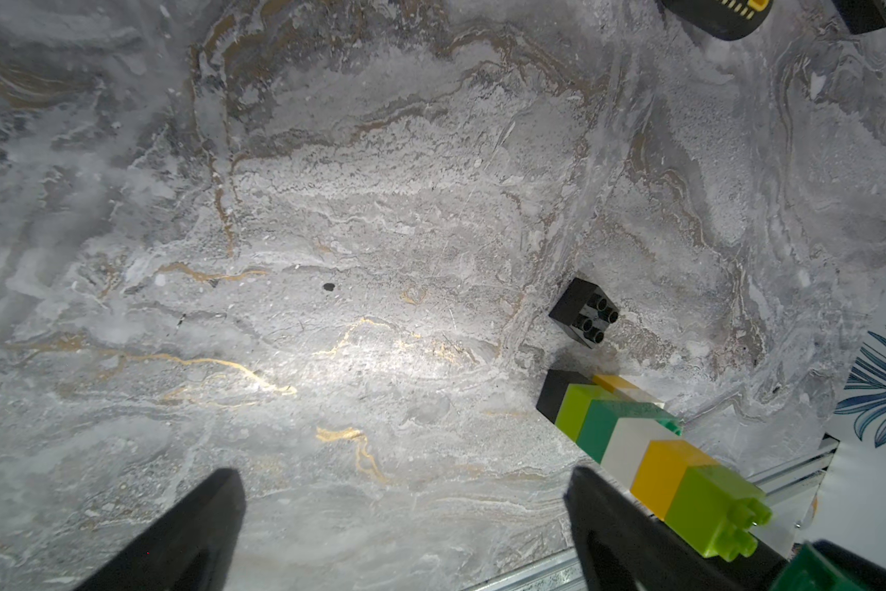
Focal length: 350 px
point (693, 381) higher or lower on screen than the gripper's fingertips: higher
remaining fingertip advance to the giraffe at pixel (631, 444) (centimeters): 8
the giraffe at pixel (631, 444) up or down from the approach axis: down
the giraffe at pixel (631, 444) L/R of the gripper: right
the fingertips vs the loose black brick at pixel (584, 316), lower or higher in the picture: lower
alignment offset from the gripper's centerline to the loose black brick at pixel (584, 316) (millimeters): right by 118 / down by 27
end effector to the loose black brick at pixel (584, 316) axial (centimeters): 13
